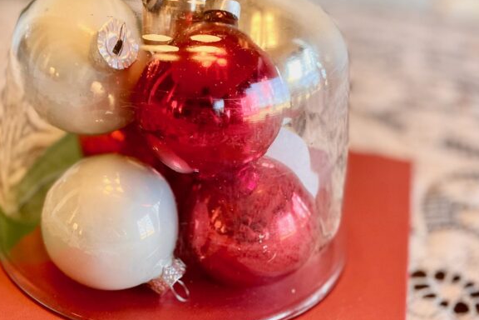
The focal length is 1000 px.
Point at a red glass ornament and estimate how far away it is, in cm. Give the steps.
Location: (210, 98)
Opposite edges: (188, 172), (234, 18)
Size in the image = √((234 − 188)² + (172 − 18)²) = 161 px
Actual size ≈ 6.1 cm
Depth = focal length × actual size / size in the image = 1000 × 6.1 / 161 = 37.9 cm
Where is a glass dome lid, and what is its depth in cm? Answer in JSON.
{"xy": [173, 137], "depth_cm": 37.9}
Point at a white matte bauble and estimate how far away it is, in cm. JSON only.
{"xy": [79, 59], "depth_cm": 38.9}
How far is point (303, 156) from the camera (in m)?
0.42
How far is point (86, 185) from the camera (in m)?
0.39
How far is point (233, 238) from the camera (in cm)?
39.1
